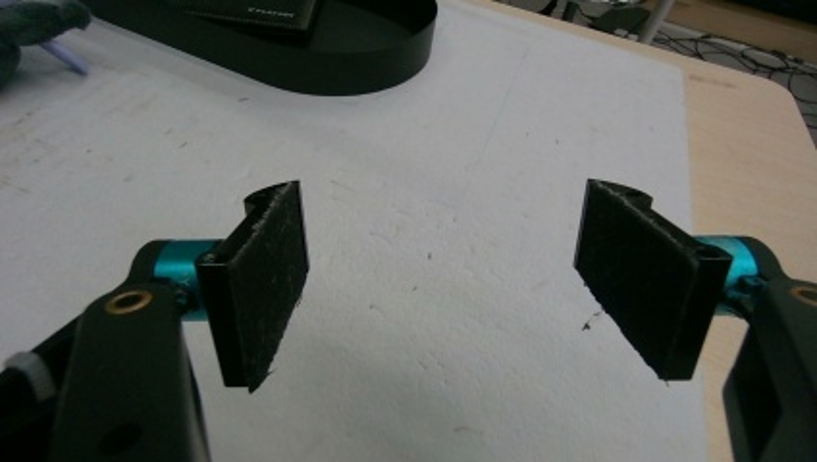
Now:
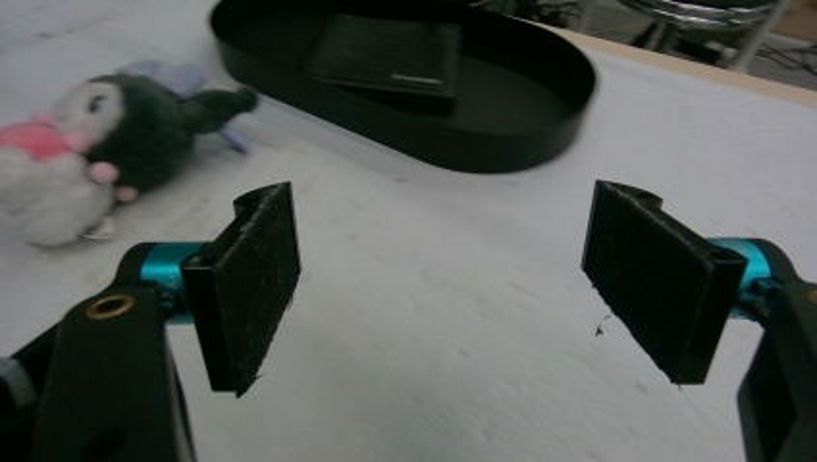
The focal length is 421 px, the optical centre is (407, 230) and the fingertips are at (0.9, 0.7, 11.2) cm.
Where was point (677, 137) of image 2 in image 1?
[513, 69]
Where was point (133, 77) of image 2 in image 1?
out of view
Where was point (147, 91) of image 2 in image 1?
out of view
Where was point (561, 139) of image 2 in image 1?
[408, 66]
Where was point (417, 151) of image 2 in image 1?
[265, 76]
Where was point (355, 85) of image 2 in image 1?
[210, 16]
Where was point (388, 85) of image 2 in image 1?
[242, 17]
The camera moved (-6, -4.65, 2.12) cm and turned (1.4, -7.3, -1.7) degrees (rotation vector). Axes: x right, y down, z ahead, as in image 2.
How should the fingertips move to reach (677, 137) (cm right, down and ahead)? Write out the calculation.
In image 1: (513, 69)
Lens distortion: small
Corrected for the turn = (513, 69) rotated by (-1.4, 7.3, 1.7) degrees = (576, 78)
Disparity in x = 576 - 677 = -101 px
Pixels from centre = 576 - 407 = 169 px
Depth = (focal length * move right - pixels from centre * move ahead) / disparity = (421 * (-6) - 169 * 2.12) / (-101) = (-2526 - 358.28) / (-101) = -2884.28 / (-101) = 28.6 cm
Right of the camera ~ 18.5 cm
Down from the camera ~ -6.4 cm
Offset = (right, down, depth) - fingertips = (18.5, -6.4, 28.6) - (0.9, 0.7, 11.2) = (17.6, -7.1, 17.4) cm
Between the fingers? no
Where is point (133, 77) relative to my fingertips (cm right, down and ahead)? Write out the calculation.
In image 1: out of view, so can't triangulate
Estimated depth ~ 21.3 cm
Right of the camera = (x - centre x) * depth / focal length = (133 - 407) * 21.3 / 421 = -13.9 cm
Down from the camera = (y - centre y) * depth / focal length = (77 - 230) * 21.3 / 421 = -7.7 cm
Offset = (right, down, depth) - fingertips = (-13.9, -7.7, 21.3) - (0.9, 0.7, 11.2) = (-14.8, -8.4, 10.1) cm
Between the fingers? no
